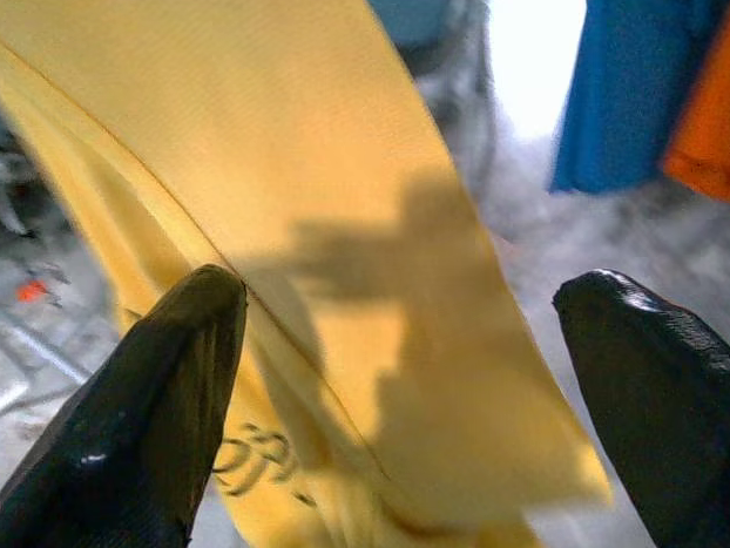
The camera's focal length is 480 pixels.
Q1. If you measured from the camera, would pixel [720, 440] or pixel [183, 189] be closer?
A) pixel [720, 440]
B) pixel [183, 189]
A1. A)

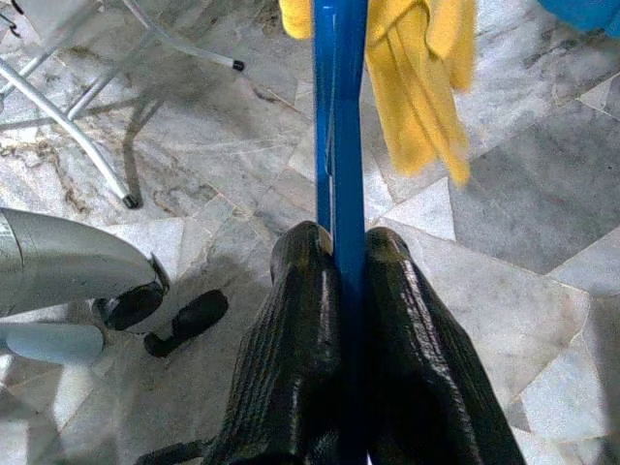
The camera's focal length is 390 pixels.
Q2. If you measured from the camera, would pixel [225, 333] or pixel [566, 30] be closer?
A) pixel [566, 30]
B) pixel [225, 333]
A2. B)

